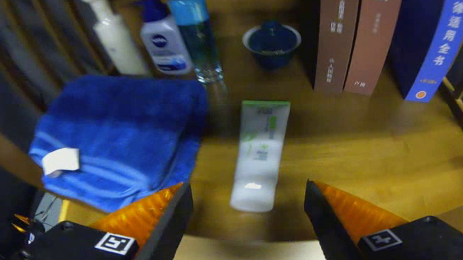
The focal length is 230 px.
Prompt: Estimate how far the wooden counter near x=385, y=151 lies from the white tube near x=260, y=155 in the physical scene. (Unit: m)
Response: 0.131 m

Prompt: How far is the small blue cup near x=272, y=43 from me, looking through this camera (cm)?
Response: 28.9 cm

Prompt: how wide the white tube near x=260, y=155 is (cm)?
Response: 4.2 cm

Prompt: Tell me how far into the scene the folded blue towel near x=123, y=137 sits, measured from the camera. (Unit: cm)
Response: 18.3 cm

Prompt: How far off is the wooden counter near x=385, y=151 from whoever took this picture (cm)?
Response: 20.4 cm

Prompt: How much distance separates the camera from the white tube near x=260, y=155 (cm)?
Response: 22.1 cm

